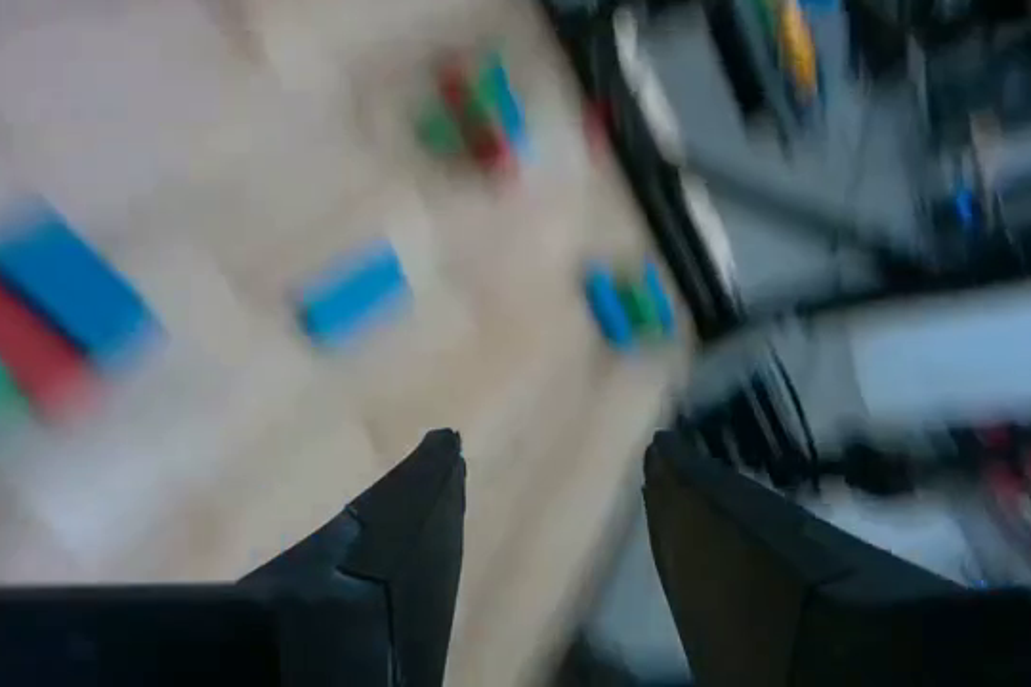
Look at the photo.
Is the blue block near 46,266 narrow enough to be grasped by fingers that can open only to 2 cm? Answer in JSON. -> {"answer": false}
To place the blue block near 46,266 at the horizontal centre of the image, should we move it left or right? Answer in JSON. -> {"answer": "right"}
